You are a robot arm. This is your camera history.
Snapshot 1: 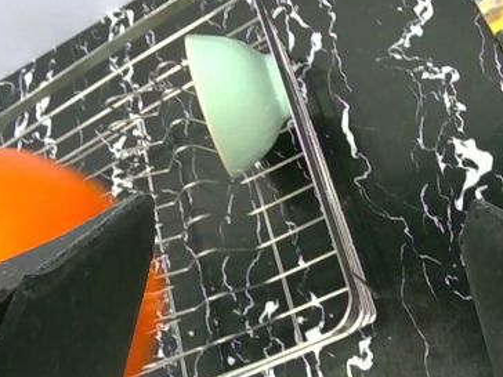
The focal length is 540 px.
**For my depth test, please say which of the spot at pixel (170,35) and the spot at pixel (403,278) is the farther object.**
The spot at pixel (170,35).

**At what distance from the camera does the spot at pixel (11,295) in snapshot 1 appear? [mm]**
89 mm.

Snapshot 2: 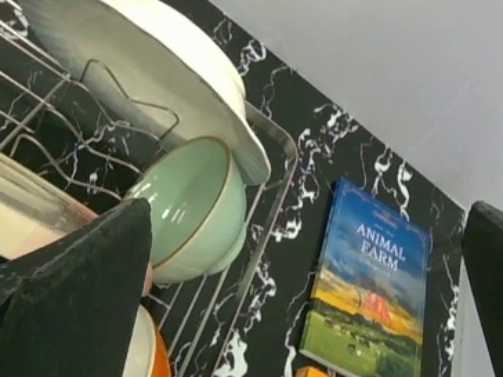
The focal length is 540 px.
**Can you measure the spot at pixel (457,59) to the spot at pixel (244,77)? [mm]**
245 mm.

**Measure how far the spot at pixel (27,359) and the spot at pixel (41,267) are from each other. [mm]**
17 mm.

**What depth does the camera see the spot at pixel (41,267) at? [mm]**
102 mm.

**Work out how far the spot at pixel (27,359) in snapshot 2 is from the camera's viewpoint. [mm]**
92 mm.

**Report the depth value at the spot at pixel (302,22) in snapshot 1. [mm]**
525 mm.

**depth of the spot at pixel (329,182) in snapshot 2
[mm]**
628 mm.

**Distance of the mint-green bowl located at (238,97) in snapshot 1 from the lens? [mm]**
394 mm.

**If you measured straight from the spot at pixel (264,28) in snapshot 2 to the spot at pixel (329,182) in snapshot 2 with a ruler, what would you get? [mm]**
203 mm.

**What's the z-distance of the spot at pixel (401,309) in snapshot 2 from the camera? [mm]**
594 mm.

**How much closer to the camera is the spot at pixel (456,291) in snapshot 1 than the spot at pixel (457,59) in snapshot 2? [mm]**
197 mm.

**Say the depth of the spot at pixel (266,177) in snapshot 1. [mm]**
499 mm.

